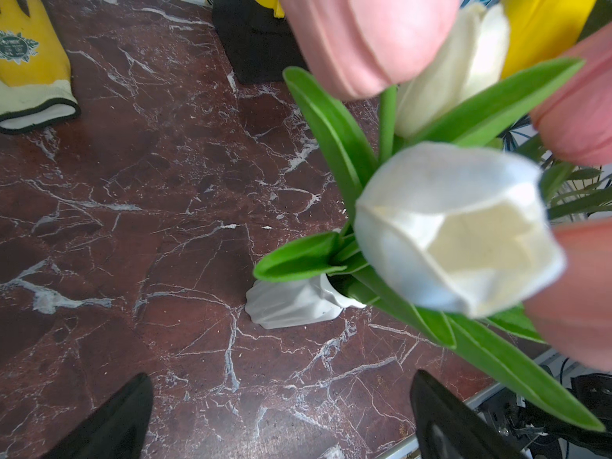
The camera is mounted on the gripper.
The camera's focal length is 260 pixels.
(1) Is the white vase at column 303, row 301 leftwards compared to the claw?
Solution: No.
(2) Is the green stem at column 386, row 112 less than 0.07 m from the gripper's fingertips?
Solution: No.
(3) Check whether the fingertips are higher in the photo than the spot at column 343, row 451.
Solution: Yes.
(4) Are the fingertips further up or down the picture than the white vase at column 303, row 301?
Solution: Down.
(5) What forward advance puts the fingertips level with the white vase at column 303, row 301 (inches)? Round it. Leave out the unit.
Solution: 4
